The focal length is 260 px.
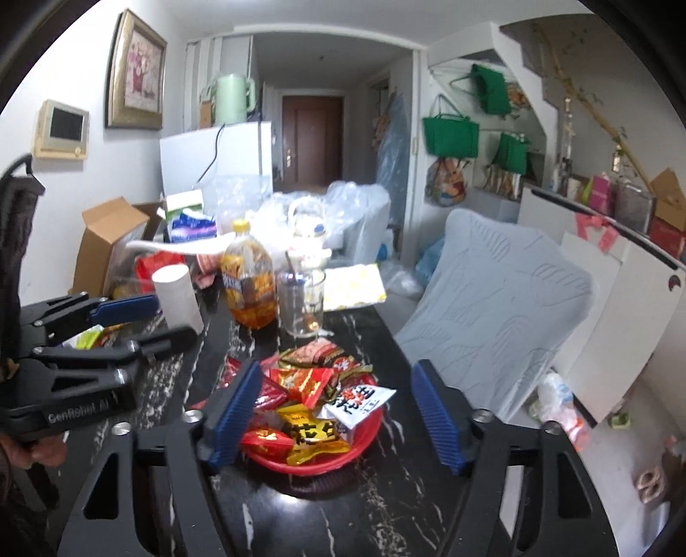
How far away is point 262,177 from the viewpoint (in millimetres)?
705

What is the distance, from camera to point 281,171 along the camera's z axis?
11.596 feet

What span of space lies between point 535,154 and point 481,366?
257.5 centimetres

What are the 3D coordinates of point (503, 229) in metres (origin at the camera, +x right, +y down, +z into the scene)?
(0.403, -0.155, 0.538)

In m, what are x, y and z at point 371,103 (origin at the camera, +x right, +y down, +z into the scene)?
(0.422, -2.366, 2.661)

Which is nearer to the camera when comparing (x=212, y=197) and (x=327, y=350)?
(x=327, y=350)

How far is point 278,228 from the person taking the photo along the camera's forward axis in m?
0.599

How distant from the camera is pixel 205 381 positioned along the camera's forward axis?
1.209 feet

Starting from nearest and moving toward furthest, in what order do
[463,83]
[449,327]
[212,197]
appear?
[449,327]
[212,197]
[463,83]

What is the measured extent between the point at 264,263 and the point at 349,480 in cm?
35.8

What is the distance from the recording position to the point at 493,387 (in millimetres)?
459

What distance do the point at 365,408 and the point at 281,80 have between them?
12.084ft

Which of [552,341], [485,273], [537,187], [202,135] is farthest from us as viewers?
[537,187]

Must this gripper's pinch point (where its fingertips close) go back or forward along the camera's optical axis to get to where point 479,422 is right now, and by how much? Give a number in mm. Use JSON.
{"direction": "back", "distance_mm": 51}

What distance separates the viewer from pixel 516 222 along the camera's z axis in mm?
1566

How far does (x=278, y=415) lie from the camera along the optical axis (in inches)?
10.73

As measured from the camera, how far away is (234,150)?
0.931m

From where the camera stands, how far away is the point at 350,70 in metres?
2.198

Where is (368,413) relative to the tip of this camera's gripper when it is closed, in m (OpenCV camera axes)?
(0.031, 0.088, 0.121)

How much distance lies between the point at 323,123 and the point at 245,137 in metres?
3.067

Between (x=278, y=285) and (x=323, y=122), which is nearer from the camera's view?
(x=278, y=285)

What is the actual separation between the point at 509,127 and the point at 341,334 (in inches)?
99.89

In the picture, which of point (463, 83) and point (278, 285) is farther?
point (463, 83)

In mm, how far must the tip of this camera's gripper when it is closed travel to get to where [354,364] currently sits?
185

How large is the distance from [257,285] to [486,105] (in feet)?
7.287

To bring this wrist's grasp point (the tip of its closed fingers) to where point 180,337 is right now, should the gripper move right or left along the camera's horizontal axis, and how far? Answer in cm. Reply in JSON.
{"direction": "left", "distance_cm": 8.8}

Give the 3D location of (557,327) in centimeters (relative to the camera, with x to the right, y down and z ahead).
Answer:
(40.4, 6.3, 35.8)
